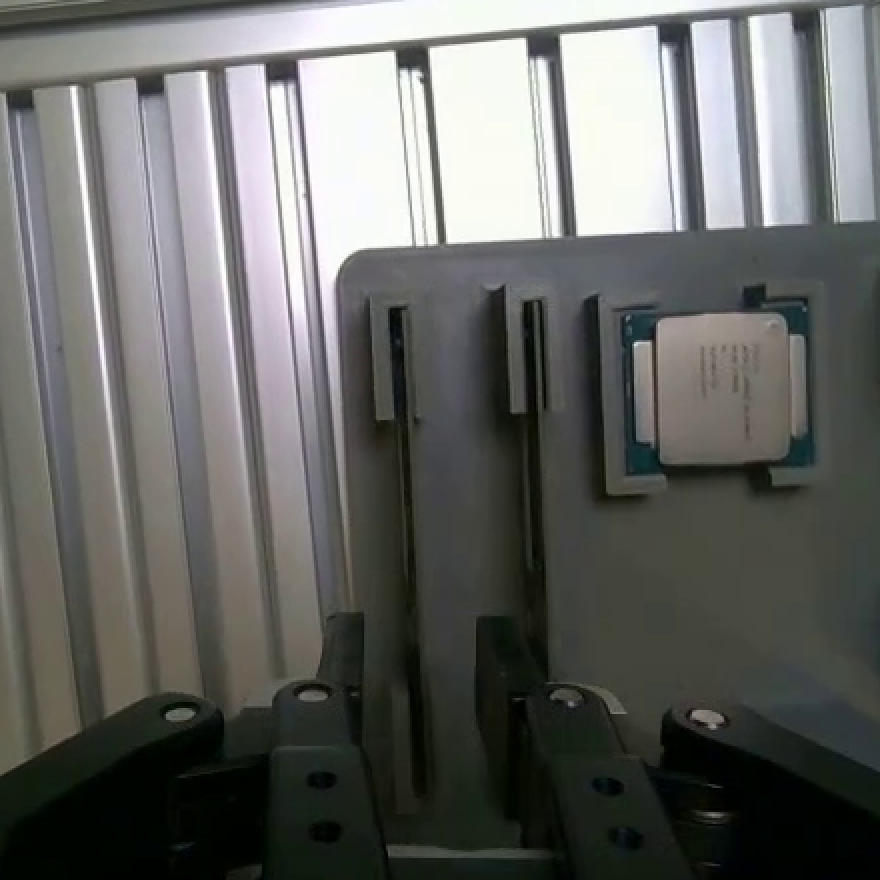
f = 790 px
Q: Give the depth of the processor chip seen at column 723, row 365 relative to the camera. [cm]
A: 21.9 cm
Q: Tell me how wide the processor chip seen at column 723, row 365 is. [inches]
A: 1.5 in
